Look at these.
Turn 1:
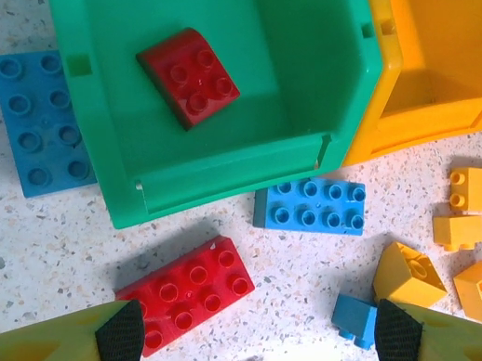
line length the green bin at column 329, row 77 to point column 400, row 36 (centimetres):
11.7
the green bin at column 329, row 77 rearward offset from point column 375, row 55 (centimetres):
2.3
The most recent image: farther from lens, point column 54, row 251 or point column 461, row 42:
point column 461, row 42
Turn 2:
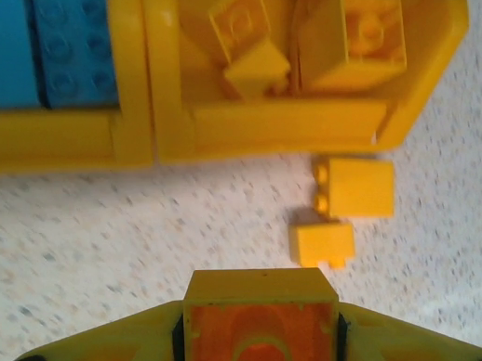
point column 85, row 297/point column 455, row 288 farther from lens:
point column 455, row 288
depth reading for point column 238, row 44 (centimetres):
16.9
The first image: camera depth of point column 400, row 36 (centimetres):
25.1
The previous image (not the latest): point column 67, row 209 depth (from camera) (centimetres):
18.2
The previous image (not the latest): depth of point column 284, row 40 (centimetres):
20.1
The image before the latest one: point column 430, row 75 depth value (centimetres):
25.5
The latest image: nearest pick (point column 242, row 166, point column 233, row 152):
point column 233, row 152
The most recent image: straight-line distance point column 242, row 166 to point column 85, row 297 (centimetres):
10.1
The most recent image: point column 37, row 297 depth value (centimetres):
17.1
